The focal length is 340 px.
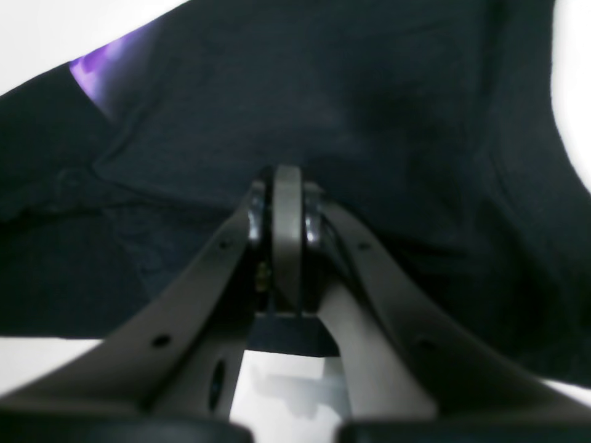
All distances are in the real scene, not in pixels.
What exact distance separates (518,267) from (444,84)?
0.087 metres

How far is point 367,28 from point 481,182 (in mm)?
90

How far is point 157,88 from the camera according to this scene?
20.2 centimetres

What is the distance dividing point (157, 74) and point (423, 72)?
5.92 inches

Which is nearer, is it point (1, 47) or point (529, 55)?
point (529, 55)

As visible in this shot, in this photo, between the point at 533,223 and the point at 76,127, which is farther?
the point at 76,127

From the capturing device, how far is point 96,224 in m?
0.227

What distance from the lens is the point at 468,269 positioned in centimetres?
14.4

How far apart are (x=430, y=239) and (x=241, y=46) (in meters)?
0.140

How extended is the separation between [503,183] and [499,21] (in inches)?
2.71

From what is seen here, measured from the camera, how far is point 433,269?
5.70 inches

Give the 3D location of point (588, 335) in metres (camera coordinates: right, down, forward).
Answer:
(0.120, 0.047, 0.138)

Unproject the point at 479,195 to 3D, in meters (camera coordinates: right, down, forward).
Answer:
(0.081, -0.011, 0.148)

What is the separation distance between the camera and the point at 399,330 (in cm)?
6.1

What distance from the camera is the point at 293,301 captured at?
0.323 ft

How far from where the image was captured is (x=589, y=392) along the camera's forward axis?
137mm

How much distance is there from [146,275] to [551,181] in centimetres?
22.3

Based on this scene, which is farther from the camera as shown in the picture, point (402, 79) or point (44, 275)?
point (44, 275)

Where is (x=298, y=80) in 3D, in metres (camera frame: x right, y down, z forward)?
(0.002, -0.072, 0.174)

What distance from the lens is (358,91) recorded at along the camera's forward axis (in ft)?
0.540

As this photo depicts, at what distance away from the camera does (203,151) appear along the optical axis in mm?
194
